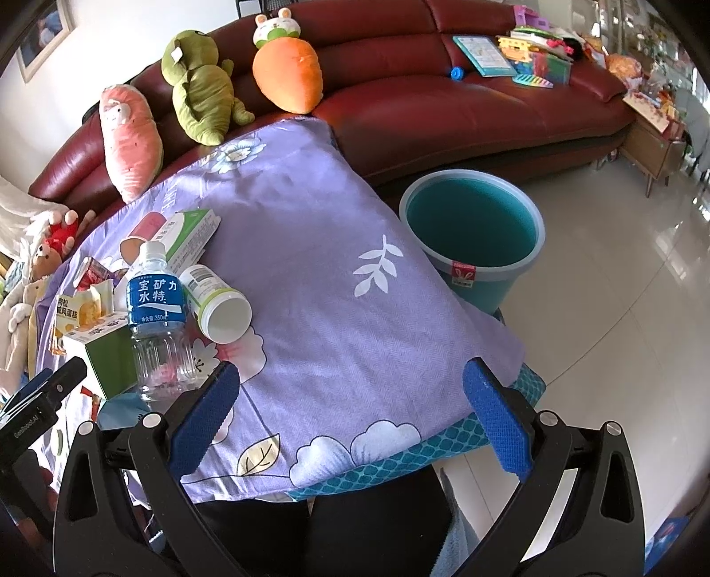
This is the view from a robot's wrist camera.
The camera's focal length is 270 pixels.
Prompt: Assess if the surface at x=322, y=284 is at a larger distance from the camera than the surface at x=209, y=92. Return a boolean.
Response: false

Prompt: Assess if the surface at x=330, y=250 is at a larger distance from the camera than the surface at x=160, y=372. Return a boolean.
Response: true

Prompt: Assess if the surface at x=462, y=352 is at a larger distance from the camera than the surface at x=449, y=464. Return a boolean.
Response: false

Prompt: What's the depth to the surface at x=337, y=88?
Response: 86.6 cm

